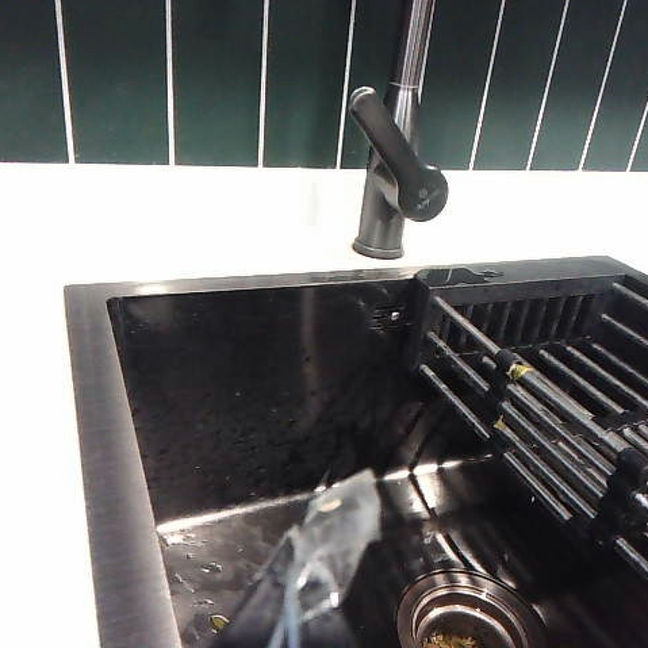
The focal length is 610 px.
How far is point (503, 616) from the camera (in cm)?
46.5
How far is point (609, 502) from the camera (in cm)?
33.8
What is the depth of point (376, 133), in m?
0.433
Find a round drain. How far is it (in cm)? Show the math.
Location: (468, 616)
Edge pixels: (398, 609), (532, 609)
Span in pixels = 532 - 398 = 134 px
Physical span ≈ 10.4 cm
Distance = focal length × physical span / span in pixels = 610 × 10.4 / 134 = 47.3 cm
